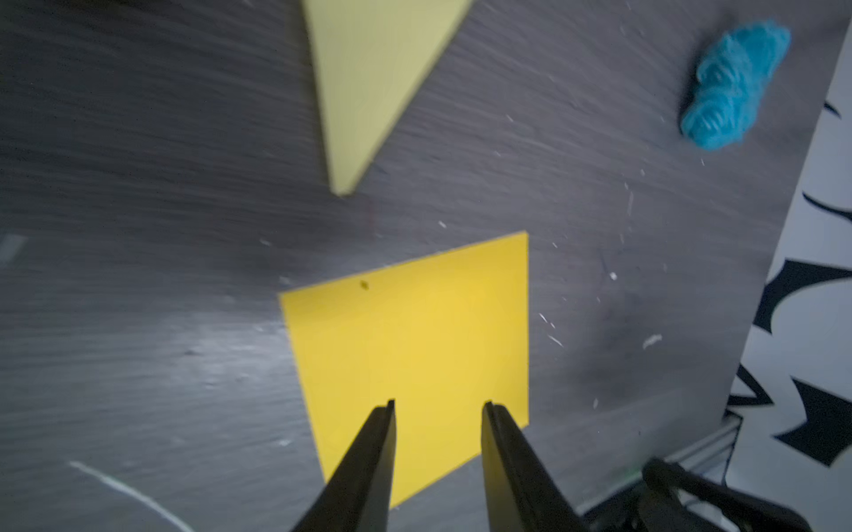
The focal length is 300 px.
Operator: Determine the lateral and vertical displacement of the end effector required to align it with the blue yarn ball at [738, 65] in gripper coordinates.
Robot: right by 22.5 cm, then up by 10.7 cm
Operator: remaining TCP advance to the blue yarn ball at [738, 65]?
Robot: about 19.2 cm
